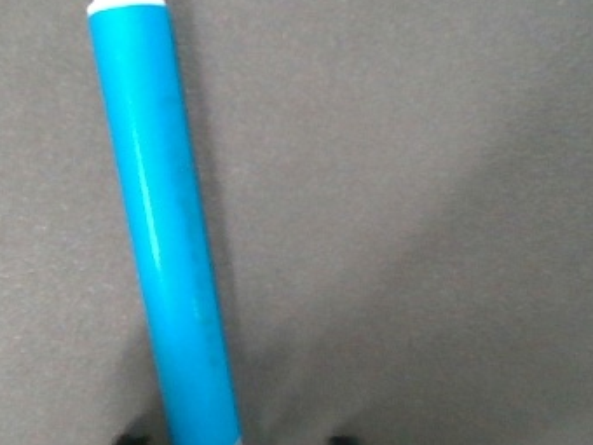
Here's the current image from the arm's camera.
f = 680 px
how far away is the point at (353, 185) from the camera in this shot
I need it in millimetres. 145 millimetres from the camera.
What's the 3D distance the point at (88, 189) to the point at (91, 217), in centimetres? 0.6 centimetres or so.
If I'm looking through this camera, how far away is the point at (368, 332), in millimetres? I'd say 149 millimetres.
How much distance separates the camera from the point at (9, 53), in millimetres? Close to 140 millimetres.
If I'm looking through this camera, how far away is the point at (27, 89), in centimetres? 14.1 centimetres or so.
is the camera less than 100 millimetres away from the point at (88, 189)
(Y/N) N.
